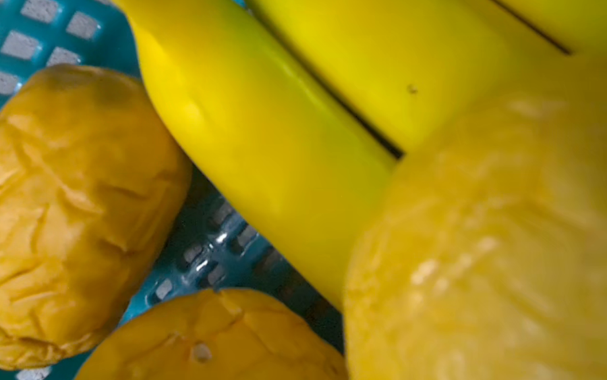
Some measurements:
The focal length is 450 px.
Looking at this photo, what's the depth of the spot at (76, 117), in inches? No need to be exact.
3 inches
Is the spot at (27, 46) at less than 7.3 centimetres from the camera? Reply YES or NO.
NO
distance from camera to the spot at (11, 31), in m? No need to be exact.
0.09 metres
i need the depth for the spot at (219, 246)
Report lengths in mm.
130 millimetres
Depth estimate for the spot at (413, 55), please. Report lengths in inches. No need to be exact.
3 inches
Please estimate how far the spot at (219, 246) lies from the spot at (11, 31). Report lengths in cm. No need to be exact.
8 centimetres
